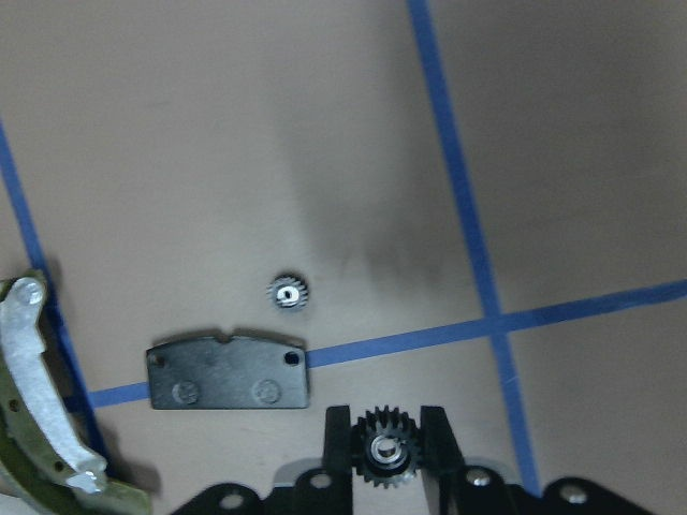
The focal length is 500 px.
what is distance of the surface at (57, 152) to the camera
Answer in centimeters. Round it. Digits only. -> 27
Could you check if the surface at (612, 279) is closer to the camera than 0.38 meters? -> yes
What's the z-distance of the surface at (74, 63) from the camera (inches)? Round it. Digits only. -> 10
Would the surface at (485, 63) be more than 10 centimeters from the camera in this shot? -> yes
